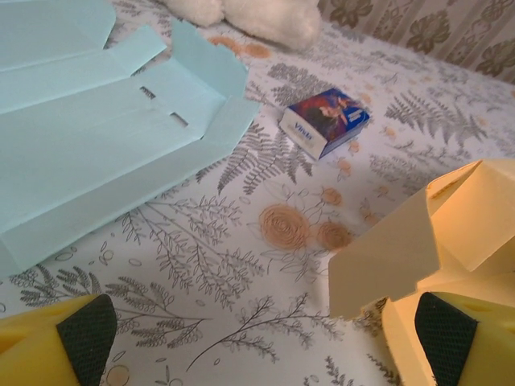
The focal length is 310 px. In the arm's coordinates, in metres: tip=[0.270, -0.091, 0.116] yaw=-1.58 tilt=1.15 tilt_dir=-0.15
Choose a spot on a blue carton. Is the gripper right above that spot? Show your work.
Blue carton: at (320, 122)
Where the gripper would land: (211, 368)
Gap right in the image: about 0.073 m
Gap up in the image: about 0.191 m
Image right, in the arm's axes = (cos(yaw), sin(yaw)) = (cos(-1.58), sin(-1.58)) = (-0.009, -1.000)
Image up, in the arm's axes = (-sin(yaw), cos(yaw)) = (1.000, -0.009)
Move = gap right * image right + gap up * image up = 0.073 * (-0.009, -1.000) + 0.191 * (1.000, -0.009) = (0.190, -0.075) m
Target = tip + move = (0.270, -0.091) + (0.190, -0.075) = (0.460, -0.166) m
Length of the move = sqrt(0.190^2 + (-0.075)^2) = 0.204 m
Lined up (within 0.02 m)? 0.204 >= 0.02, so no
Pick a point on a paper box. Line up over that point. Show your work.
Paper box: at (97, 138)
Where the gripper would land: (211, 368)
Gap right in the image: about -0.101 m
Gap up in the image: about 0.149 m
Image right, in the arm's axes = (cos(yaw), sin(yaw)) = (cos(-1.58), sin(-1.58)) = (-0.009, -1.000)
Image up, in the arm's axes = (-sin(yaw), cos(yaw)) = (1.000, -0.009)
Move = gap right * image right + gap up * image up = -0.101 * (-0.009, -1.000) + 0.149 * (1.000, -0.009) = (0.150, 0.100) m
Target = tip + move = (0.270, -0.091) + (0.150, 0.100) = (0.420, 0.009) m
Length of the move = sqrt(0.150^2 + 0.100^2) = 0.180 m
Lined up to begin with (within 0.02 m)? 0.180 >= 0.02, so no
